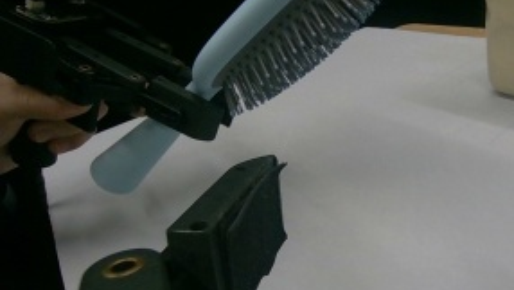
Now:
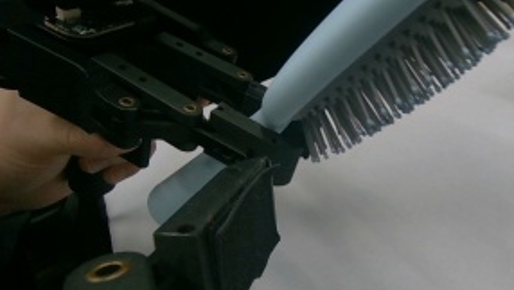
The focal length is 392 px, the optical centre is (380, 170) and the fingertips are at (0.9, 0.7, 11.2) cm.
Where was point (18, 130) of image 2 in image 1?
out of view
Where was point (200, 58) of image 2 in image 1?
[141, 47]
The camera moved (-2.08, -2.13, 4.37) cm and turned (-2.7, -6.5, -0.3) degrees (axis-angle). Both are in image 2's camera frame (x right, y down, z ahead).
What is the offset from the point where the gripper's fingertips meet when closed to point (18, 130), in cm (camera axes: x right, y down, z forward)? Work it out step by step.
Same point in image 1: out of view, so can't triangulate
Estimated depth ~ 17.0 cm
Right of the camera = (x - centre x) * depth / focal length = (18 - 380) * 17.0 / 392 = -15.7 cm
Down from the camera = (y - centre y) * depth / focal length = (130 - 170) * 17.0 / 392 = -1.7 cm
Offset = (right, down, depth) - fingertips = (-15.7, -1.7, 17.0) - (0.9, 0.7, 11.2) = (-16.6, -2.4, 5.8) cm
Is that point where the fingertips would close? no
